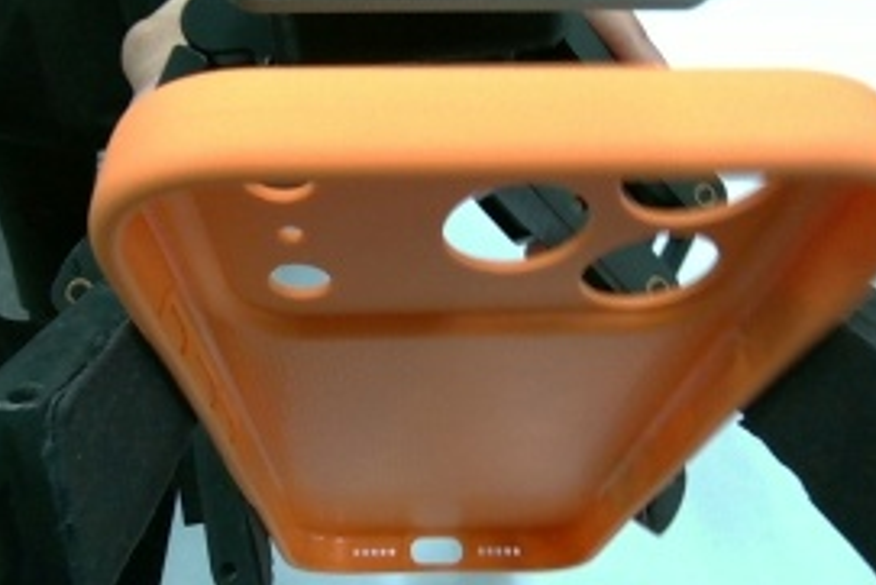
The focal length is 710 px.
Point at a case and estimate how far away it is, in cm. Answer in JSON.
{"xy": [499, 382], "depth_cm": 9.2}
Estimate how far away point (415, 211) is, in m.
0.065
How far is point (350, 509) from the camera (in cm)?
15.5
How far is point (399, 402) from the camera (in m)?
0.097
